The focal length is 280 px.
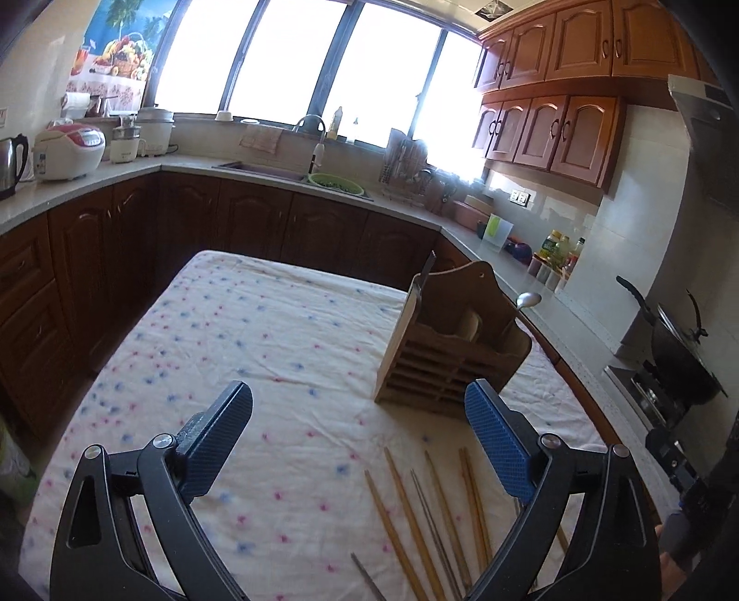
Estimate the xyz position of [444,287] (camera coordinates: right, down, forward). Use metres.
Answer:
(0.101, -0.018, 0.316)

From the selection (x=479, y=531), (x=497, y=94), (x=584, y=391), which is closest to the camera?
(x=479, y=531)

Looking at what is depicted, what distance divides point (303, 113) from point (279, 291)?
171.3cm

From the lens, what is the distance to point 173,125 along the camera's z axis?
124.4cm

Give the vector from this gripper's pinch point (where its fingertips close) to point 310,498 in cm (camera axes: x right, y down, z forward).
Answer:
(-3.9, 13.1, 7.0)

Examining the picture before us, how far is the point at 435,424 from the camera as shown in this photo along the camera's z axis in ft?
1.040

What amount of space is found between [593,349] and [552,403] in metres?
0.336

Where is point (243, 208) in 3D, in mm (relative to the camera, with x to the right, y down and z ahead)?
(-519, -439, 1195)

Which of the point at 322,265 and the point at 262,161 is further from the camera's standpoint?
the point at 262,161

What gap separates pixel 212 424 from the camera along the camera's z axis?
0.076m

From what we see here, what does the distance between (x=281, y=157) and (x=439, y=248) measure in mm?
1095

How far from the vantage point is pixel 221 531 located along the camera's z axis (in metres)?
0.148

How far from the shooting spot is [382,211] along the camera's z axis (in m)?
1.268

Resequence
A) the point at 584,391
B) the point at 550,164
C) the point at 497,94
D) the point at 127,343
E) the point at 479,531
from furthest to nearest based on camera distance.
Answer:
the point at 497,94, the point at 550,164, the point at 584,391, the point at 127,343, the point at 479,531

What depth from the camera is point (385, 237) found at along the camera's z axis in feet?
4.368

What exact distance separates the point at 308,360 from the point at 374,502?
0.195 m

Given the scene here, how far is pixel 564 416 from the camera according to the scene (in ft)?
1.254

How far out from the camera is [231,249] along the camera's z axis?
1.287 metres

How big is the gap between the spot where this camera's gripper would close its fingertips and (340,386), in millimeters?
212

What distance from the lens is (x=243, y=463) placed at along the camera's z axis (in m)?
0.209

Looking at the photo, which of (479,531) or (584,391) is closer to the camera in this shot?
(479,531)

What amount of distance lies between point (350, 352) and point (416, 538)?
259 millimetres

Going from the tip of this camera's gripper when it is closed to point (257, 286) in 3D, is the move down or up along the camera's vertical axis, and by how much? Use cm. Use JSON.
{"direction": "up", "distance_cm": 6.3}

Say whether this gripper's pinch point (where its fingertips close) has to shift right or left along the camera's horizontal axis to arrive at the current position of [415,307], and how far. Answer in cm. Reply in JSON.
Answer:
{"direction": "right", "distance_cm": 5.8}

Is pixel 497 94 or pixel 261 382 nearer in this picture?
pixel 261 382

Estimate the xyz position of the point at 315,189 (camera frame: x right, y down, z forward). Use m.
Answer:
(-0.177, -0.505, 1.186)

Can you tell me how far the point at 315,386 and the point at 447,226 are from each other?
128.1cm
